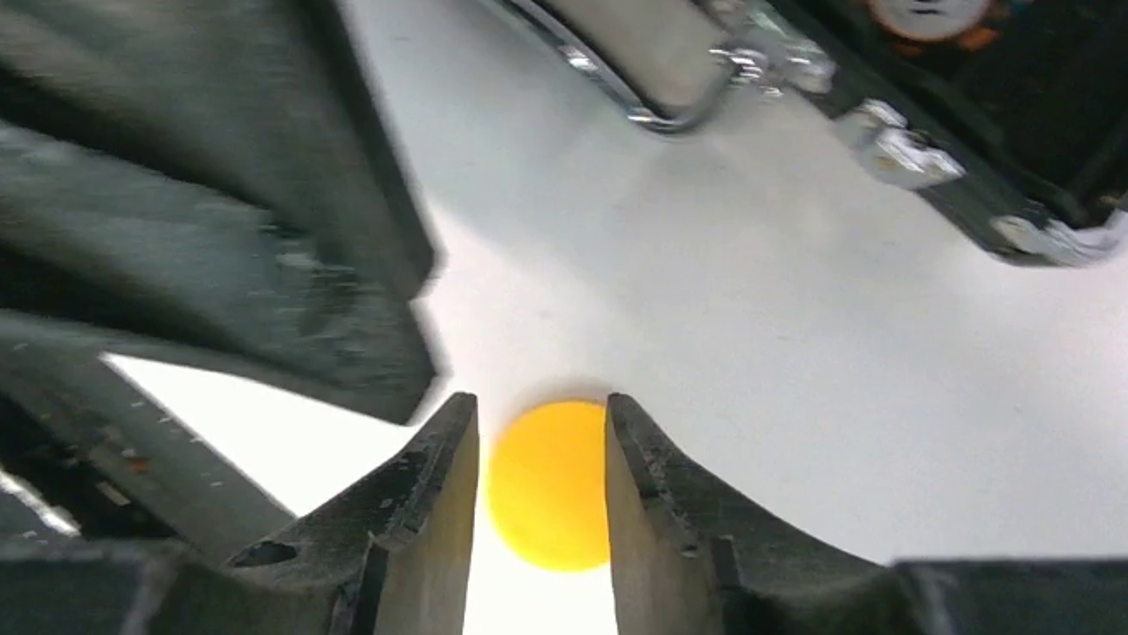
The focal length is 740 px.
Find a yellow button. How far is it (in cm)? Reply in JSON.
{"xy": [545, 467], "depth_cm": 21.2}
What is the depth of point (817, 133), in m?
0.216
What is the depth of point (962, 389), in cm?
22.4
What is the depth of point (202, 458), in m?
0.227
